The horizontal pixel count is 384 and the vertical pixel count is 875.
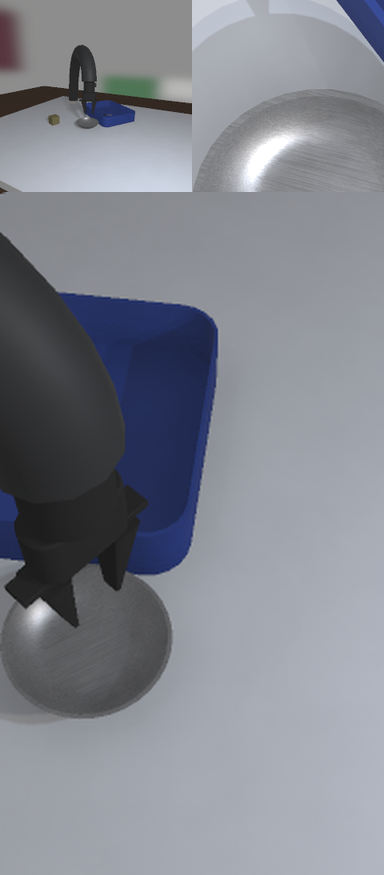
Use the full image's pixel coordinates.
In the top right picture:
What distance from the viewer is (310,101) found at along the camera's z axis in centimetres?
17.4

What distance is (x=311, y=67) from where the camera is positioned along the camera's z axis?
195 mm

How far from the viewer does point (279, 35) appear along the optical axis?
0.196 meters

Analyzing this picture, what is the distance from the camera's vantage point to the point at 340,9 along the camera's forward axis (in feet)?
0.631

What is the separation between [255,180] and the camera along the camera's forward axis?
0.194 meters

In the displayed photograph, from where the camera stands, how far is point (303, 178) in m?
0.193

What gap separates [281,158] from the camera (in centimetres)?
19.4
